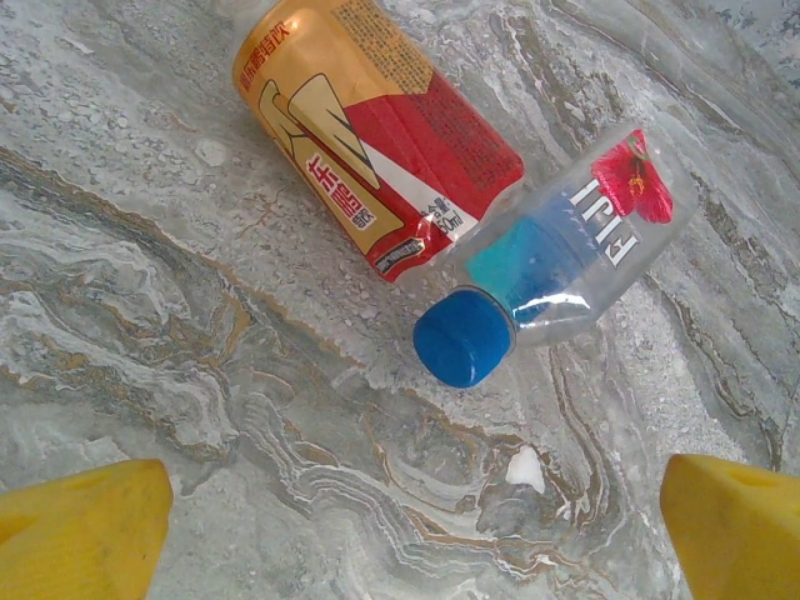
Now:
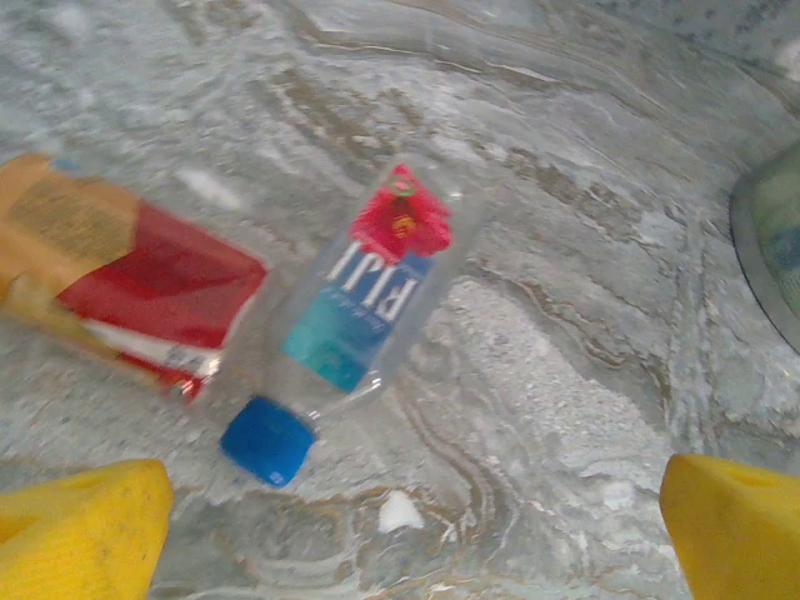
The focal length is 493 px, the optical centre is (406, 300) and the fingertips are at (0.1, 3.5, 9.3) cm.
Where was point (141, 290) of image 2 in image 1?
[426, 133]
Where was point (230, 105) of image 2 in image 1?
[470, 27]
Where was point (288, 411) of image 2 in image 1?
[501, 312]
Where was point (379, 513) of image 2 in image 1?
[509, 461]
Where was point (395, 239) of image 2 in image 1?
[628, 194]
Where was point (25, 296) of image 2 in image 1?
[312, 98]
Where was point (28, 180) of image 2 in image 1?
out of view
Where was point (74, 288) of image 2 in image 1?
[368, 104]
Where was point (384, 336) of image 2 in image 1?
[607, 277]
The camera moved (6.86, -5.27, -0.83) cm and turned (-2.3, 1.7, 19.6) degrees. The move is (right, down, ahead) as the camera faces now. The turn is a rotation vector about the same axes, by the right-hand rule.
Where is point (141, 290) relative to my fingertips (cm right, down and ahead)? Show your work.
Match in image 1: (426, 133)
Lens distortion: small
Without the rotation = (426, 133) rotated by (2.3, -1.7, -19.6) degrees = (350, 116)
Disparity in x = 350 − 141 = 209 px
Pixels from centre = 350 − 406 = -56 px
Depth = (focal length × move right − pixels from centre × move ahead) / disparity = (493 × 6.86 − (-56) × (-0.83)) / 209 = (3381.98 − 46.48) / 209 = 3335.5 / 209 = 16.0 cm
Right of the camera = (x − centre x) × depth / focal length = (141 − 406) × 16.0 / 493 = -8.6 cm
Down from the camera = (y − centre y) × depth / focal length = (290 − 300) × 16.0 / 493 = -0.3 cm
Offset = (right, down, depth) − fingertips = (-8.6, -0.3, 16.0) − (0.1, 3.5, 9.3) = (-8.7, -3.8, 6.7) cm
Between the fingers? no
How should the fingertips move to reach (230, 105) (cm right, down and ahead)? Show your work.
Match in image 1: (470, 27)
Lens distortion: small
Without the rotation = (470, 27) rotated by (2.3, -1.7, -19.6) degrees = (356, -2)
Disparity in x = 356 − 230 = 126 px
Pixels from centre = 356 − 406 = -50 px
Depth = (focal length × move right − pixels from centre × move ahead) / disparity = (493 × 6.86 − (-50) × (-0.83)) / 126 = (3381.98 − 41.5) / 126 = 3340.48 / 126 = 26.5 cm
Right of the camera = (x − centre x) × depth / focal length = (230 − 406) × 26.5 / 493 = -9.5 cm
Down from the camera = (y − centre y) × depth / focal length = (105 − 300) × 26.5 / 493 = -10.5 cm
Offset = (right, down, depth) − fingertips = (-9.5, -10.5, 26.5) − (0.1, 3.5, 9.3) = (-9.6, -14.0, 17.2) cm
Between the fingers? no
